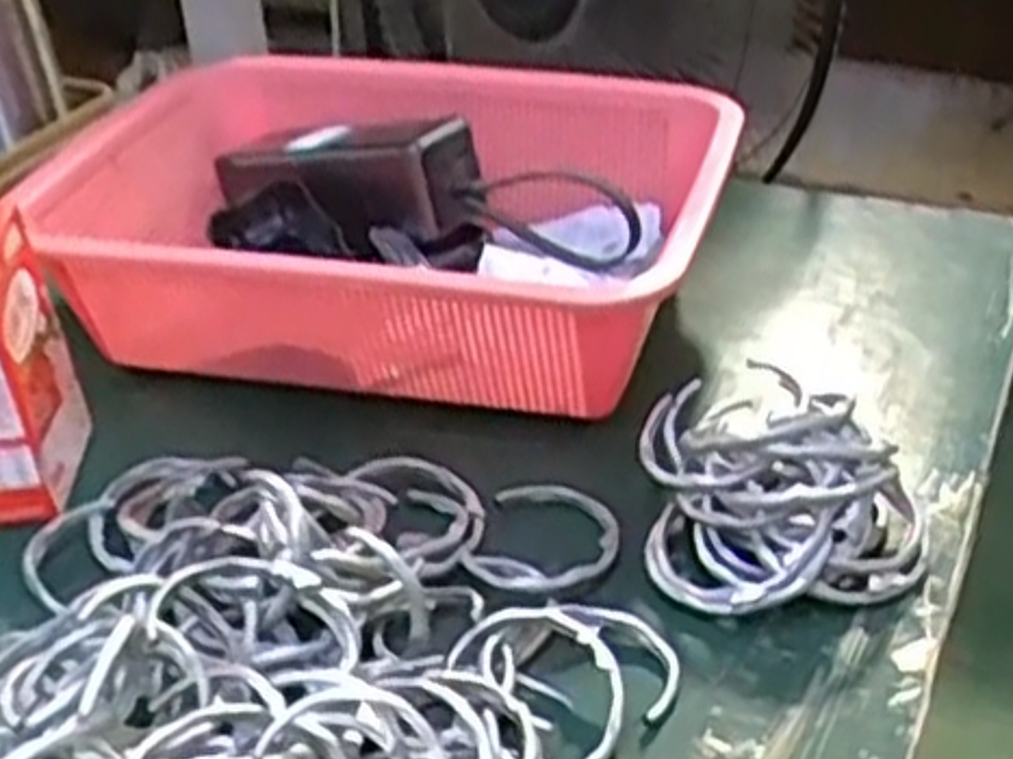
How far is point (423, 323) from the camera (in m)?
0.59
